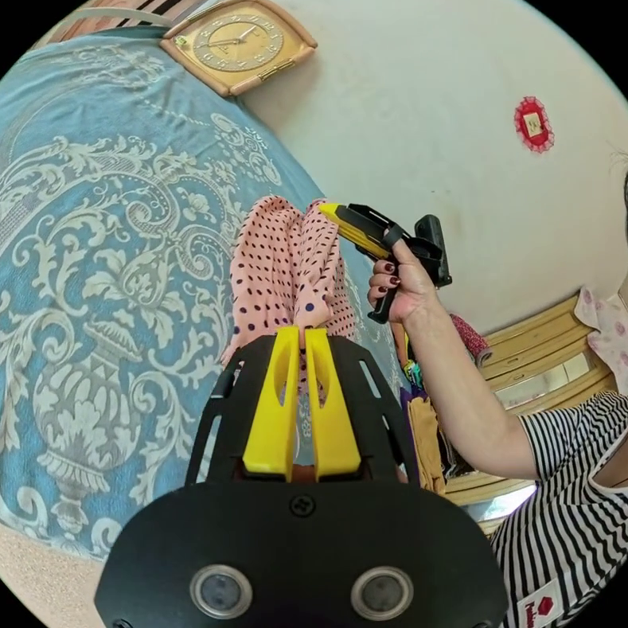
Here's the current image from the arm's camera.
For the surface at (171,196) versus the surface at (462,330), closer to the camera is the surface at (171,196).
For the surface at (255,177) versus the surface at (146,197), closer to the camera is the surface at (146,197).
For the surface at (221,298) versus the surface at (461,308), closer to the camera is the surface at (221,298).
Along the camera's viewing axis, the surface at (211,301) is 0.253 m out.
